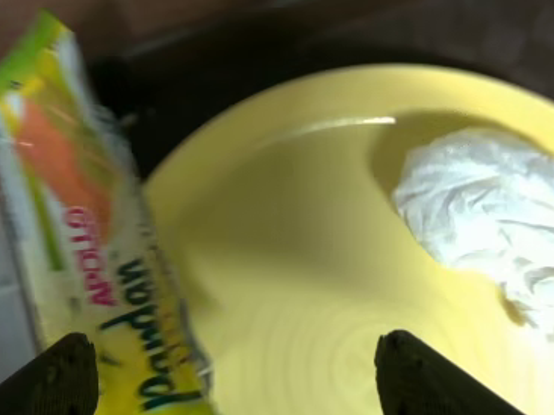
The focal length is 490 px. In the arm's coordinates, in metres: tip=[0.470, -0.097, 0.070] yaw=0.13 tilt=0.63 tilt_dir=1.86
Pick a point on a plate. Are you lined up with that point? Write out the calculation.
Plate: pixel (311, 274)
Where the gripper would land if it went straight down: (252, 320)
Error right in the image ≈ 0.019 m
Error up in the image ≈ 0.015 m
Image right, in the arm's axes = (cos(yaw), sin(yaw)) = (cos(0.13), sin(0.13)) = (0.992, 0.130)
Image up, in the arm's axes = (-sin(yaw), cos(yaw)) = (-0.130, 0.992)
Move = error right * image right + error up * image up = 0.019 * (0.992, 0.130) + 0.015 * (-0.130, 0.992) = (0.017, 0.017) m
New position = tip + move = (0.470, -0.097) + (0.017, 0.017) = (0.487, -0.080) m
Distance to move = sqrt(0.017^2 + 0.017^2) = 0.024 m
Lined up (within 0.02 m)? 0.024 >= 0.02, so no
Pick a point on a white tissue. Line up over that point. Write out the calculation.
White tissue: pixel (506, 215)
Where the gripper would land if it went straight down: (252, 320)
Error right in the image ≈ 0.077 m
Error up in the image ≈ 0.033 m
Image right, in the arm's axes = (cos(yaw), sin(yaw)) = (cos(0.13), sin(0.13)) = (0.992, 0.130)
Image up, in the arm's axes = (-sin(yaw), cos(yaw)) = (-0.130, 0.992)
Move = error right * image right + error up * image up = 0.077 * (0.992, 0.130) + 0.033 * (-0.130, 0.992) = (0.072, 0.043) m
New position = tip + move = (0.470, -0.097) + (0.072, 0.043) = (0.542, -0.054) m
Distance to move = sqrt(0.072^2 + 0.043^2) = 0.084 m
Lined up already (within 0.02 m)? 0.084 >= 0.02, so no
